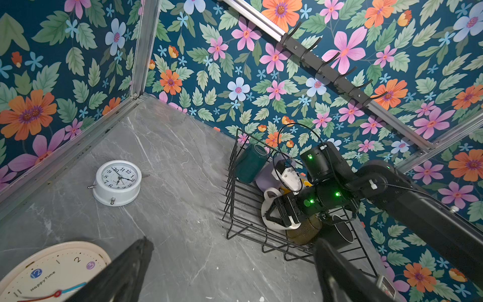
the white mug near [269, 206] lateral displacement from the jaws	right: 11.2 centimeters
the white mug near [269, 206] depth along approach from the fingertips	30.3 centimeters
